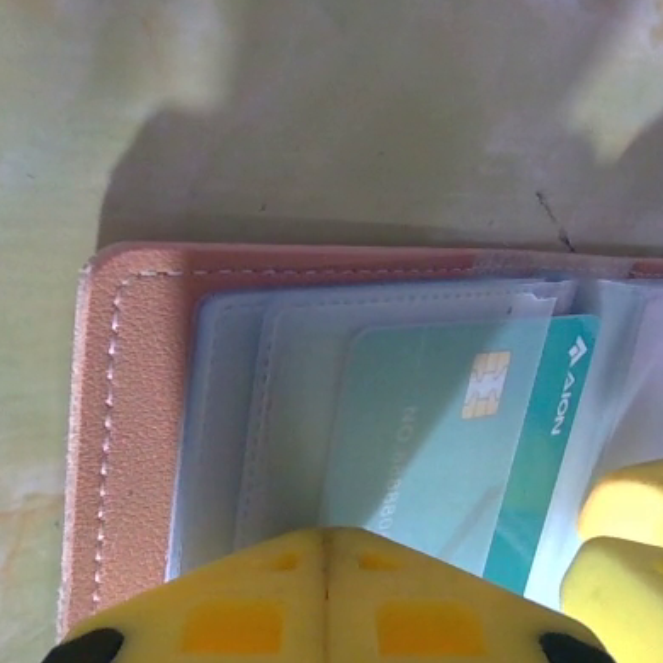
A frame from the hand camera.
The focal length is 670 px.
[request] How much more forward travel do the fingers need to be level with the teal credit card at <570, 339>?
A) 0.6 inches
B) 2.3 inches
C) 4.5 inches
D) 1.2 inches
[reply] D)
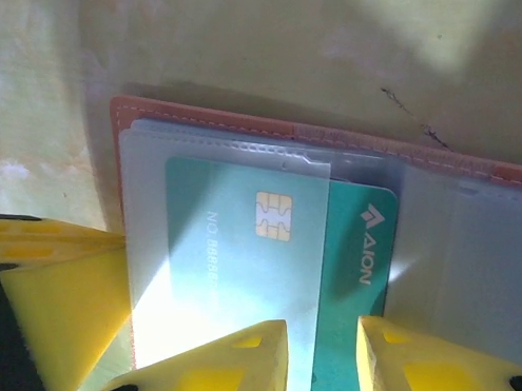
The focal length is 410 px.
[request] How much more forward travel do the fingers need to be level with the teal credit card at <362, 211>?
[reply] 0.3 inches
